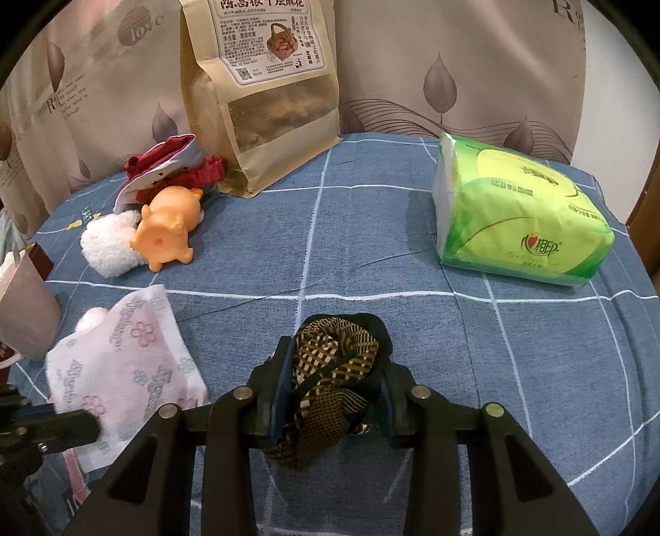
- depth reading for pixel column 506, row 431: 5.2cm
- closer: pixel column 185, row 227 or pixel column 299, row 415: Pixel column 299, row 415
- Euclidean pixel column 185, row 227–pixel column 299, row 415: 15.2cm
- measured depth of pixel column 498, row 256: 13.1cm
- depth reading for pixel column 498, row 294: 13.9cm
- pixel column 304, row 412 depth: 8.4cm
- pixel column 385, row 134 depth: 31.2cm
